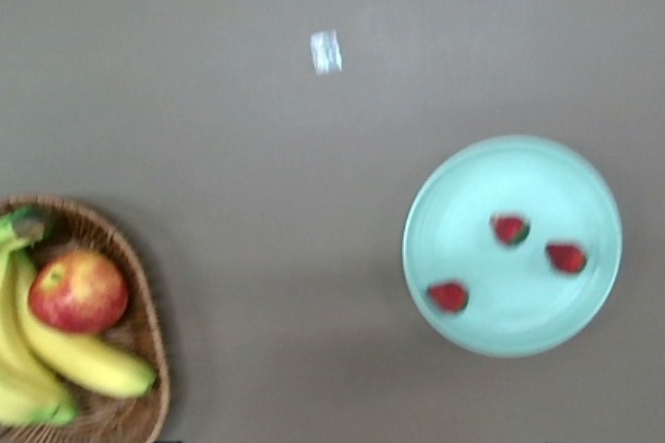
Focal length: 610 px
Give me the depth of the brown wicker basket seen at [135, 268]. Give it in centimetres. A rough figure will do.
55 centimetres.
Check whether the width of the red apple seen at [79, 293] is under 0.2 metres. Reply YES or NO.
YES.
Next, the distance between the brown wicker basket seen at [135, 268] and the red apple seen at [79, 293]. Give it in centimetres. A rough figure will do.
5 centimetres.
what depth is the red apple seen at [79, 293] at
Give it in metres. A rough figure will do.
0.52 metres.
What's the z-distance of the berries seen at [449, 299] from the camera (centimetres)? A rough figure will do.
55 centimetres.
